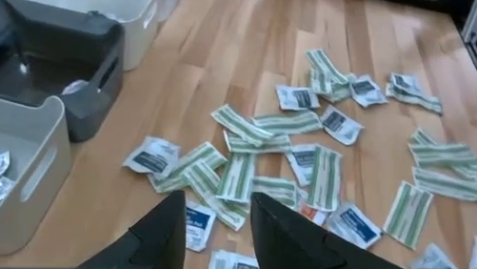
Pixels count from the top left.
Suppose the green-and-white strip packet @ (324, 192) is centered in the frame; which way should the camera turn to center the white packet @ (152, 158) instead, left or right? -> Left
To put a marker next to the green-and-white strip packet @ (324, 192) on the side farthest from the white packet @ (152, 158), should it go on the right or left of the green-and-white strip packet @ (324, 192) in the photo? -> Right
